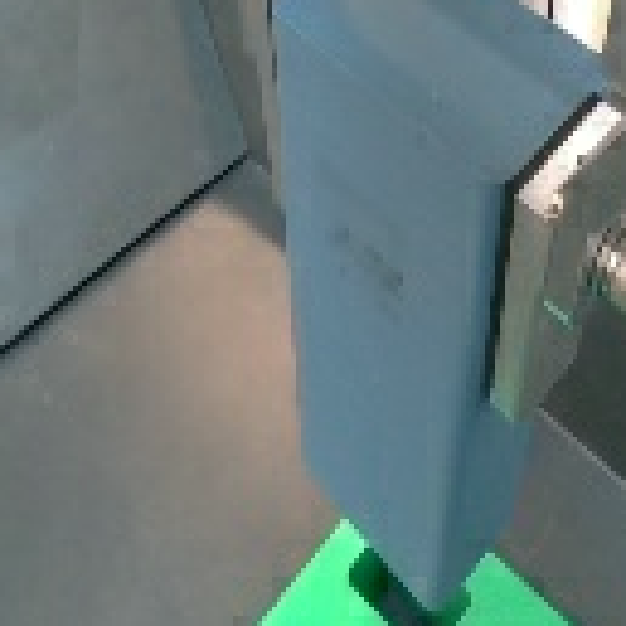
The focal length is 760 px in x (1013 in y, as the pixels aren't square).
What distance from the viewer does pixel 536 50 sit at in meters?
0.121

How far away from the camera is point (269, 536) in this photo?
0.427 m

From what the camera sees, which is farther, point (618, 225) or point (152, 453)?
point (152, 453)

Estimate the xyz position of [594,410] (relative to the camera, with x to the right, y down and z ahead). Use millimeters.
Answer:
(164, 42, 428)

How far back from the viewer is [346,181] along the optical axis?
5.31 inches

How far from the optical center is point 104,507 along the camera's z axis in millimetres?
445

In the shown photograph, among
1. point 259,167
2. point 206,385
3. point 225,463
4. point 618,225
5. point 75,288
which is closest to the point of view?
point 618,225

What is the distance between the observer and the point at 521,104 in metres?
0.115

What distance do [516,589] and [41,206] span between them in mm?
371

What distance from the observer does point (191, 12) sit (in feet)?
1.931

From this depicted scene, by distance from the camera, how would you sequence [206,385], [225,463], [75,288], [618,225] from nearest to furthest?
[618,225] → [225,463] → [206,385] → [75,288]

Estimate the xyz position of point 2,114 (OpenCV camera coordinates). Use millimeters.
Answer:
(-204, -97, 529)

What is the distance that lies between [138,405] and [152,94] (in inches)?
7.29

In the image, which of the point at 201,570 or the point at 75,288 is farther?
the point at 75,288

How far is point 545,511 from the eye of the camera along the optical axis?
1.387 feet

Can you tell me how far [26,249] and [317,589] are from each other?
0.291 meters

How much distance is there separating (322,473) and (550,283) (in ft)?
0.307

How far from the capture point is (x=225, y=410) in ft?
1.567

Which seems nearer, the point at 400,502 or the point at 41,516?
the point at 400,502

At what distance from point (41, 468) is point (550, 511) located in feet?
0.996

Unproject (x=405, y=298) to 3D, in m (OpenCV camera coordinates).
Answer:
(0.017, -0.002, 0.135)

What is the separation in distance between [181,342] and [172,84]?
0.157 meters

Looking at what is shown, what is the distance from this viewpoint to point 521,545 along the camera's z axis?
41.2cm
